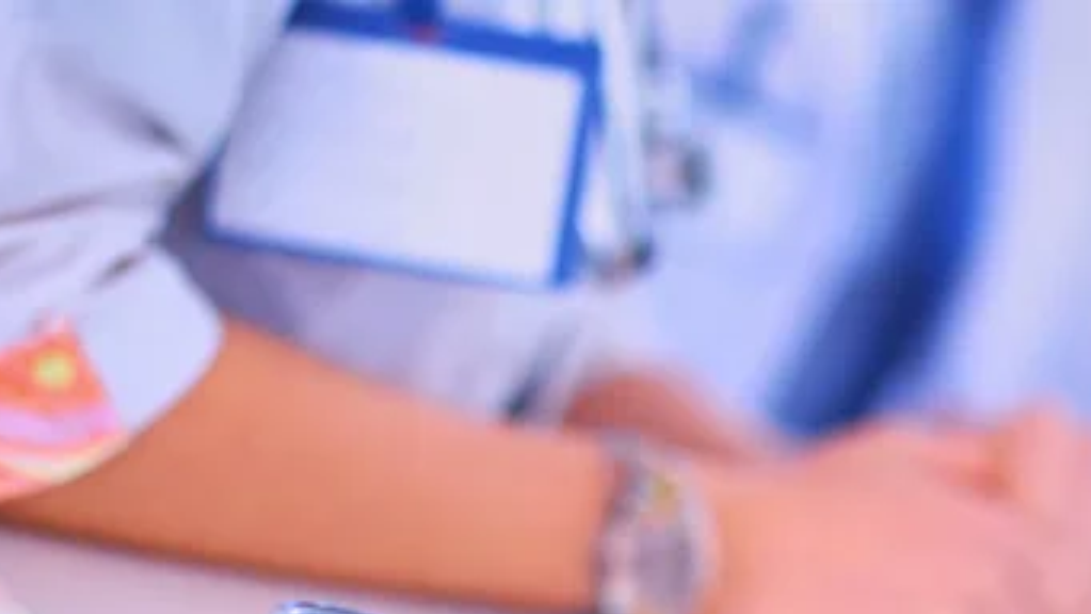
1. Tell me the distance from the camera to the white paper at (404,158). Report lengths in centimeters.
75.6 cm
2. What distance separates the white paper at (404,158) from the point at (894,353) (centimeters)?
85.1 cm
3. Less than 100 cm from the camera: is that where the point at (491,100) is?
yes
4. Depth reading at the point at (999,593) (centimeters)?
87.9 cm
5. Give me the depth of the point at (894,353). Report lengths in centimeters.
159.9 cm
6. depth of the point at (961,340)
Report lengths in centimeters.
161.6 cm
